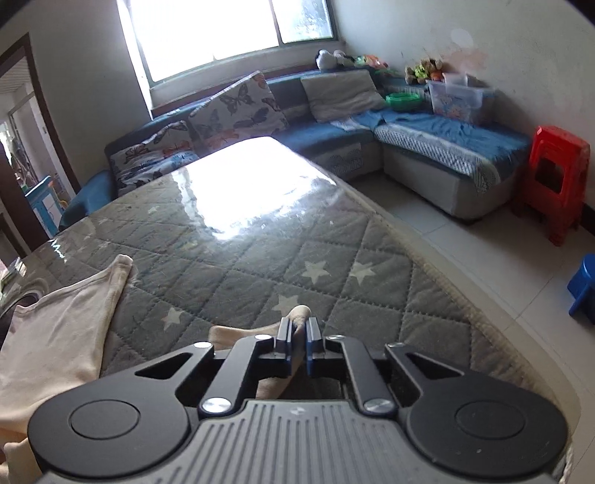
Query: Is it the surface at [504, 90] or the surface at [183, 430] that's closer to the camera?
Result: the surface at [183, 430]
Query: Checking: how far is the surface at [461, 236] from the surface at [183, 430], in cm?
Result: about 139.2 cm
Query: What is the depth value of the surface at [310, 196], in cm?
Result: about 31.2 cm
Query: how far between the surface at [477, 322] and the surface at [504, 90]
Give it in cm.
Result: about 189.4 cm
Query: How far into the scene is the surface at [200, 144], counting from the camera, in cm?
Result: about 171.3 cm
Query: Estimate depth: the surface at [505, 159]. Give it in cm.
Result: about 96.8 cm
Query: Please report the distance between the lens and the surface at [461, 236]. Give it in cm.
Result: about 116.7 cm
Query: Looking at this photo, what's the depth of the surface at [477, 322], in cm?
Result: about 15.3 cm
